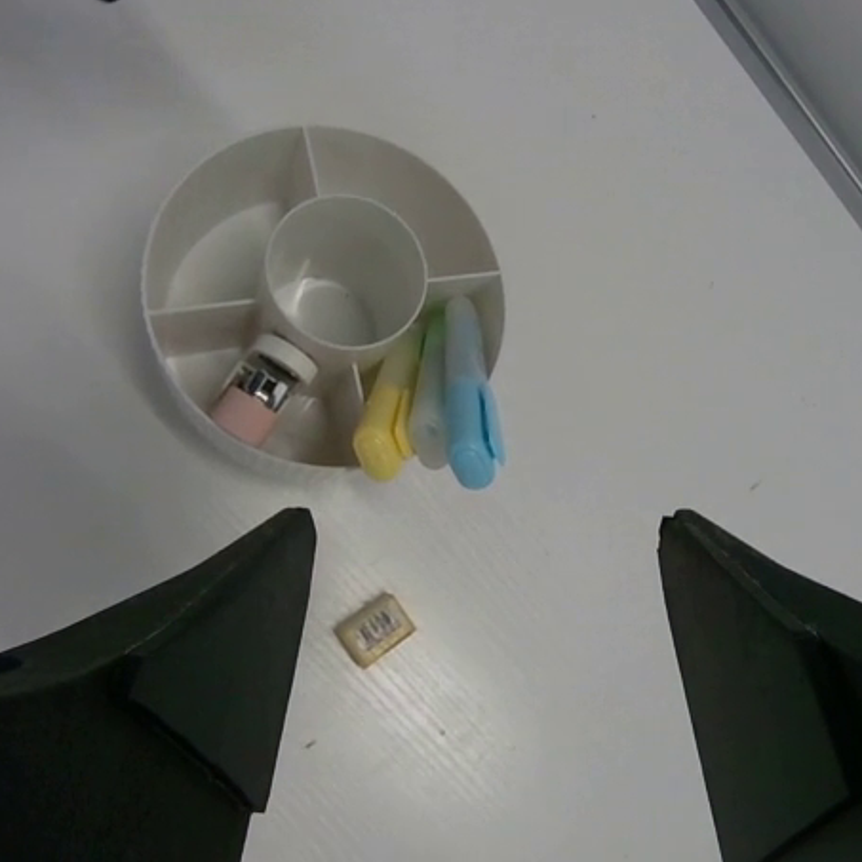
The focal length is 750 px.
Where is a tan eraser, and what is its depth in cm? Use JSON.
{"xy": [373, 630], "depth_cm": 36.5}
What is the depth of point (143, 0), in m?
0.389
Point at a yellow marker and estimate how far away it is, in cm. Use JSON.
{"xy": [381, 438], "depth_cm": 27.1}
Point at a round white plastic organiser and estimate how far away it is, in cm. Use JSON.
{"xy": [195, 273], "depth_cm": 35.7}
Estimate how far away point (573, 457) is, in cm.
43.4
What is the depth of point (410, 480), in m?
0.397
